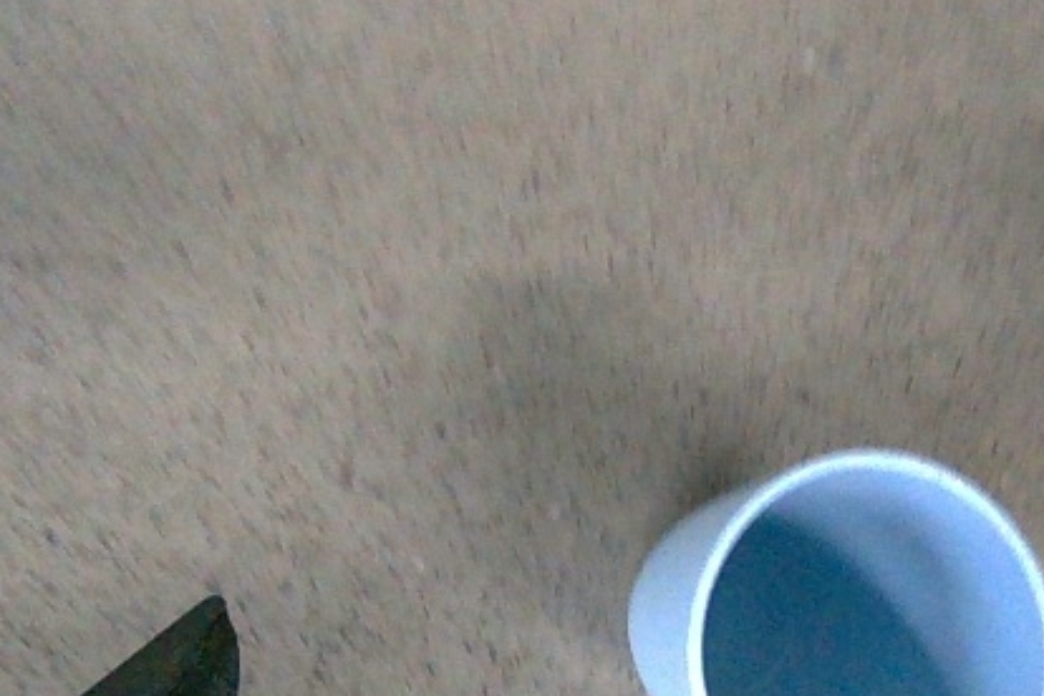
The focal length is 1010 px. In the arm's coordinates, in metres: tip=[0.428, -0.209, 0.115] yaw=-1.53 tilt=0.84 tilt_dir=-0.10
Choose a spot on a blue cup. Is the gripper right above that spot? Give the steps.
Blue cup: pixel (924, 682)
Going straight down, the gripper lands at: (470, 687)
Error right in the image ≈ 0.091 m
Error up in the image ≈ 0.000 m
Image right, in the arm's axes = (cos(yaw), sin(yaw)) = (cos(-1.53), sin(-1.53)) = (0.041, -0.999)
Image up, in the arm's axes = (-sin(yaw), cos(yaw)) = (0.999, 0.041)
Move = error right × image right + error up × image up = 0.091 × (0.041, -0.999) + 0.000 × (0.999, 0.041) = (0.004, -0.091) m
Goal = tip + move = (0.428, -0.209) + (0.004, -0.091) = (0.432, -0.300) m
Distance to move = √(0.004² + (-0.091)²) = 0.091 m
Lined up (within 0.02 m)? 0.091 ≥ 0.02, so no
